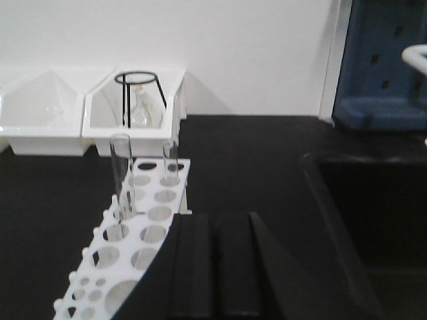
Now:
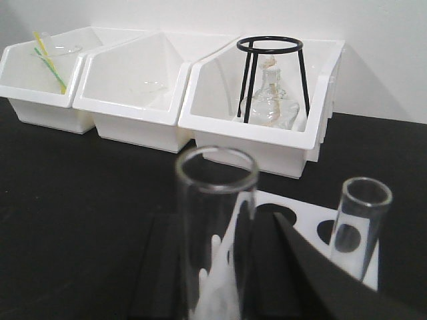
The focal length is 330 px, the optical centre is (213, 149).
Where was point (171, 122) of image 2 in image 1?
[76, 135]
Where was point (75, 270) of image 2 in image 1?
[35, 230]
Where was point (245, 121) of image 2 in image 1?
[129, 127]
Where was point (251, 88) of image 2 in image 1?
[128, 106]
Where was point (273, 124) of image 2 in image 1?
[148, 126]
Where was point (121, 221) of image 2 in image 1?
[55, 201]
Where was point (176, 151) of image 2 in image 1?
[82, 155]
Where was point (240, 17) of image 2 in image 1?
[113, 56]
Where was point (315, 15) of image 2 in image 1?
[164, 53]
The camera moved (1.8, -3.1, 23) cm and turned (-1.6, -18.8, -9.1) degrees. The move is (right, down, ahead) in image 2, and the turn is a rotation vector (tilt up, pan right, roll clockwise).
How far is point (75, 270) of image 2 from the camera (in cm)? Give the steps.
Match in image 1: (35, 230)
Lens distortion: small
Without the rotation = (35, 230) rotated by (1.6, 18.8, 9.1) degrees = (149, 194)
Shift in y = 194 - 270 = -76 px
Pixels from centre = 194 - 149 = 45 px
Depth = (focal length × move down - pixels from centre × move ahead) / shift = (330 × (-3.1) - 45 × 23) / (-76) = (-1023 - 1035) / (-76) = -2058 / (-76) = 27.1 cm
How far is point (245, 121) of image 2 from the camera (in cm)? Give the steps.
Match in image 1: (129, 127)
Lens distortion: small
Without the rotation = (129, 127) rotated by (1.6, 18.8, 9.1) degrees = (244, 114)
Shift in y = 114 - 121 = -7 px, too small to triangulate
Depth ≈ 40.9 cm
